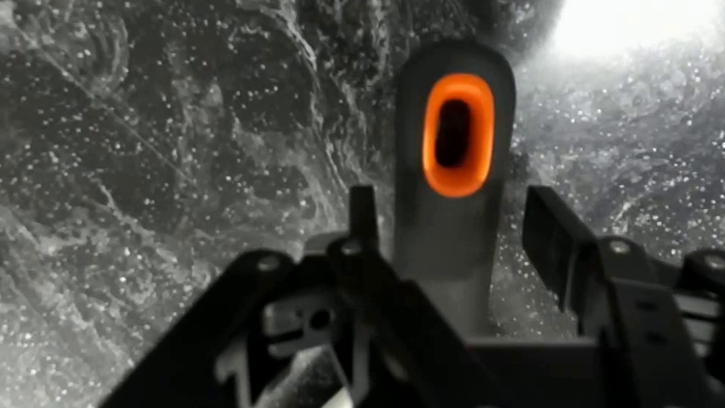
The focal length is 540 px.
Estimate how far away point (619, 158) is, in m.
0.186
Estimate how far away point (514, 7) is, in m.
0.172
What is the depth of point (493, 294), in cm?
20.5
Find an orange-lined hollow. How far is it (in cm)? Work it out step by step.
Position in the image: (458, 109)
Edge pixels: (454, 197), (461, 73)
Apparent size = √((461 − 454)² + (197 − 73)²) = 124 px
True size ≈ 3.9 cm
Distance from the camera = focal length × true size ÷ apparent size = 540 × 3.9 ÷ 124 = 17.0 cm
